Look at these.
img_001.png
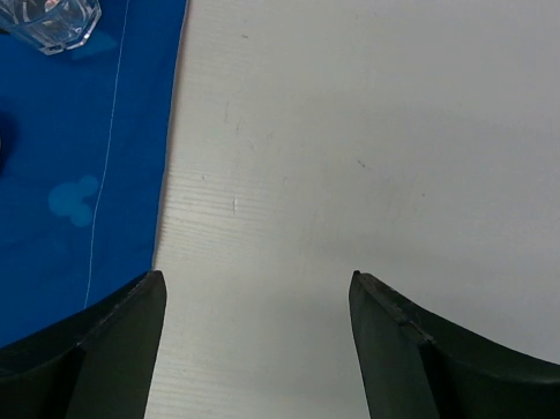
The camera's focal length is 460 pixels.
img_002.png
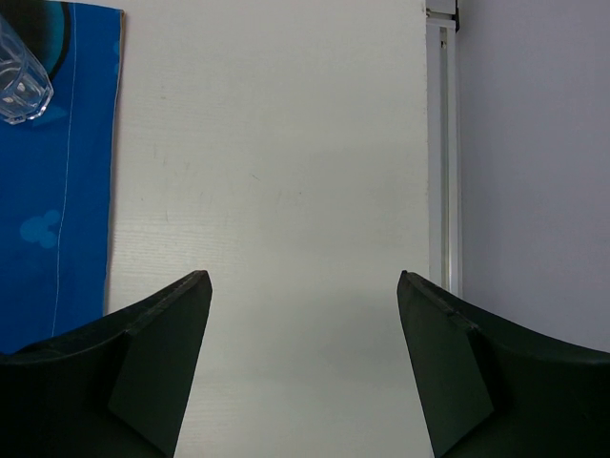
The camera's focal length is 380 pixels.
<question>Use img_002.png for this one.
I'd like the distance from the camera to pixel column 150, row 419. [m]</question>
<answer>Pixel column 150, row 419 lies at roughly 0.094 m from the camera.</answer>
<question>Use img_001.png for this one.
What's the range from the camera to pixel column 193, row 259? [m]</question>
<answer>The distance from the camera to pixel column 193, row 259 is 0.305 m.</answer>
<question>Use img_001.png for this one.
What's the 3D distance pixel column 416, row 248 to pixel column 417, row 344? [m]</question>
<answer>A straight line from pixel column 416, row 248 to pixel column 417, row 344 would be 0.236 m long.</answer>
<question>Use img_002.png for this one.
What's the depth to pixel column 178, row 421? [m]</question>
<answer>From where the picture was taken, pixel column 178, row 421 is about 0.114 m away.</answer>
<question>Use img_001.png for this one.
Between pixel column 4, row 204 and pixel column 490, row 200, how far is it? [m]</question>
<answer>The actual distance between pixel column 490, row 200 and pixel column 4, row 204 is close to 0.333 m.</answer>
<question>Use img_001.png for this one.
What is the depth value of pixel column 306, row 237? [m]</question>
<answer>The camera is separated from pixel column 306, row 237 by 0.309 m.</answer>
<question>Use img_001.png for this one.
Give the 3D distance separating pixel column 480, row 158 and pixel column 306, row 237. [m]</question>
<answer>The distance from pixel column 480, row 158 to pixel column 306, row 237 is 0.132 m.</answer>
